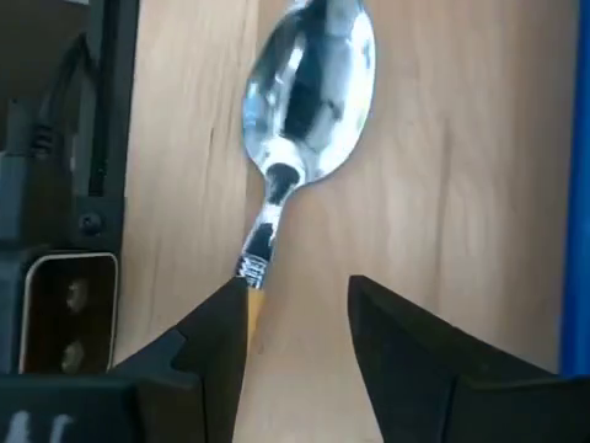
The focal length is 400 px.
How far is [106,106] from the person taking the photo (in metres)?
0.141

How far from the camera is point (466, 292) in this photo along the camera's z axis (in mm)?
139

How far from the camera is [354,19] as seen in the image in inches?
5.05

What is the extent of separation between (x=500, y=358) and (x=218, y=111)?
0.116 metres

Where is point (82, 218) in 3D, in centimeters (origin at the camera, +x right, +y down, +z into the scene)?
(-7.6, -0.1, 13.4)

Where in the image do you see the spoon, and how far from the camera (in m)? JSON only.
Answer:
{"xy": [307, 85], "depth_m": 0.131}

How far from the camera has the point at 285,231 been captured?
0.140 m

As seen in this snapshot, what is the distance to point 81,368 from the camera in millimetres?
112

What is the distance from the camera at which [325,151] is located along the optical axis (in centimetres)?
13.3

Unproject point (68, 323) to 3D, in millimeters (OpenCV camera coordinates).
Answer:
(-64, 29, 105)

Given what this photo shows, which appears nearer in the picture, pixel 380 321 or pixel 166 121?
pixel 380 321

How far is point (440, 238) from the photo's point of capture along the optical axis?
14.0 centimetres

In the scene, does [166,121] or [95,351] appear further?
[166,121]

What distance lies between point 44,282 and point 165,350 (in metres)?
0.053

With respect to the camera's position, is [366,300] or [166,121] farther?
[166,121]

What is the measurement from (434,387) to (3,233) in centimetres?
11.0

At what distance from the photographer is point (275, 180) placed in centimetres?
13.3

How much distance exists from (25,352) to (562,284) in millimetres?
161
